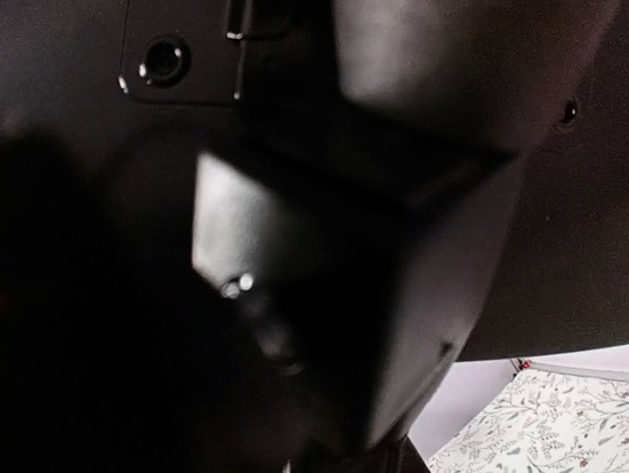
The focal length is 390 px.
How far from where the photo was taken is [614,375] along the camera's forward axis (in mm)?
544

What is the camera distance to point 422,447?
86.2cm

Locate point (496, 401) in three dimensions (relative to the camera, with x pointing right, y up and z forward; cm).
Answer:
(43.1, -39.6, 80.4)

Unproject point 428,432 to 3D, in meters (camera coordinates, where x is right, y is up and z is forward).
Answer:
(0.287, -0.496, 0.872)

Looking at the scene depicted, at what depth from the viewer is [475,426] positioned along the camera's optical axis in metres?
0.77

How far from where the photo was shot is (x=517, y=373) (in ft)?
2.92

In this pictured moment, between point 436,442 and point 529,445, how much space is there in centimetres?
33.0

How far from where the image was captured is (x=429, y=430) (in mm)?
873

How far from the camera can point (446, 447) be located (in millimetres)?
772

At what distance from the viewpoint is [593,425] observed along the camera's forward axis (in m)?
0.49

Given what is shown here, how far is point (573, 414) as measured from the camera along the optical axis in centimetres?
55.3

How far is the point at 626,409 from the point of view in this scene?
45.0 centimetres

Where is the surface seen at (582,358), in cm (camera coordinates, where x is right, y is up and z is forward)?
(54.5, -25.0, 63.6)
